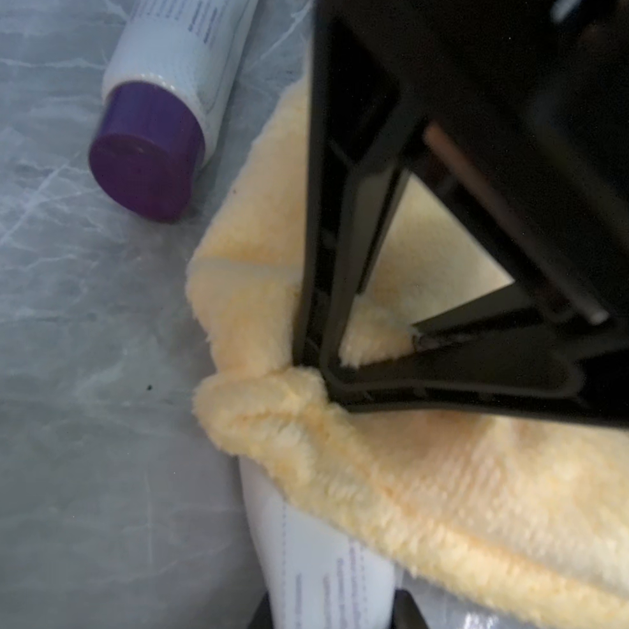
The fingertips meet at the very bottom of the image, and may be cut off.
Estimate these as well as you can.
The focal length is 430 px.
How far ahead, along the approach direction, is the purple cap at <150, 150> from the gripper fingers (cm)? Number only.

5.7

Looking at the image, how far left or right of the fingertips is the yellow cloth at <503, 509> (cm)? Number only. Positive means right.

+3.1

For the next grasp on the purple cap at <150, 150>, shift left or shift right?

left

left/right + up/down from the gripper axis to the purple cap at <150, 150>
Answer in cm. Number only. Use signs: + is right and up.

-4.8, +8.6

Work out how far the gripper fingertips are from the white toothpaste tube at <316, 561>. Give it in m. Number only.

0.020

